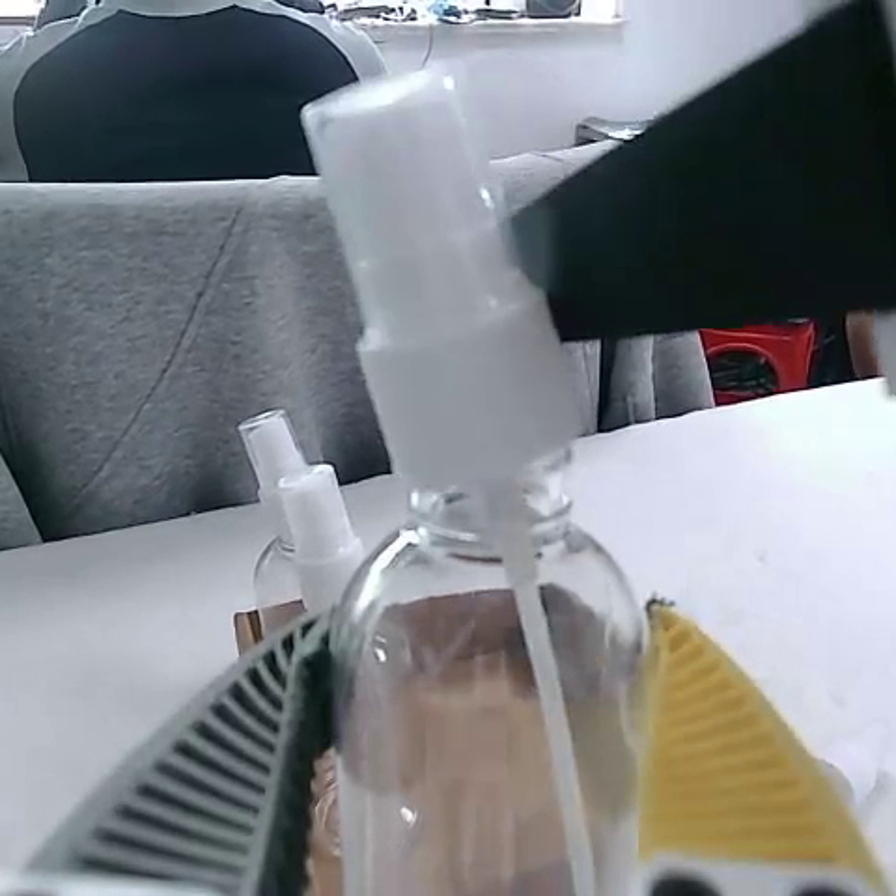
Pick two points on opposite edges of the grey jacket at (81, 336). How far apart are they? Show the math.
Physical span ≈ 20.8 cm
Opposite edges: (52, 186), (118, 526)
Span in pixels = √((118 − 52)² + (526 − 186)²) = 346 px
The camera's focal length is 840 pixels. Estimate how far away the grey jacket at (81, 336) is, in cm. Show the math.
Depth = focal length × physical span / span in pixels = 840 × 20.8 / 346 = 50.5 cm
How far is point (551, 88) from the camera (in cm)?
238.1
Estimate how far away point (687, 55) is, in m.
2.478
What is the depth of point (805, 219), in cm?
6.8
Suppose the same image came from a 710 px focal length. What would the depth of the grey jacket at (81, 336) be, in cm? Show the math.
Depth = focal length × physical span / span in pixels = 710 × 20.8 / 346 = 42.7 cm
